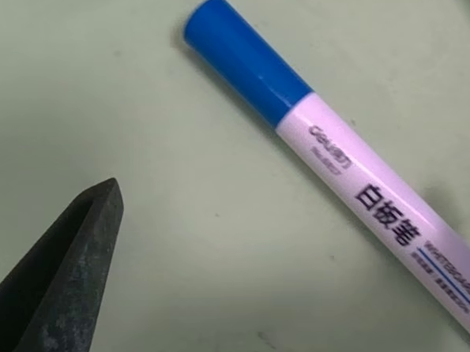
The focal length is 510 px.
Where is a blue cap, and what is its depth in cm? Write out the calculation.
Location: (219, 35)
Edge pixels: (195, 10), (291, 108)
Span in the image = √((291 − 195)² + (108 − 10)²) = 137 px
Real span ≈ 3.7 cm
Distance = focal length × real span / span in the image = 510 × 3.7 / 137 = 13.8 cm
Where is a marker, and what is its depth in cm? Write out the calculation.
Location: (426, 245)
Edge pixels: (365, 225), (407, 185)
Span in the image = √((407 − 365)² + (225 − 185)²) = 58 px
Real span ≈ 1.5 cm
Distance = focal length × real span / span in the image = 510 × 1.5 / 58 = 13.2 cm
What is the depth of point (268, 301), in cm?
14.7
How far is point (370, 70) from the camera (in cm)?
15.3
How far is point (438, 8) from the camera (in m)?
0.155
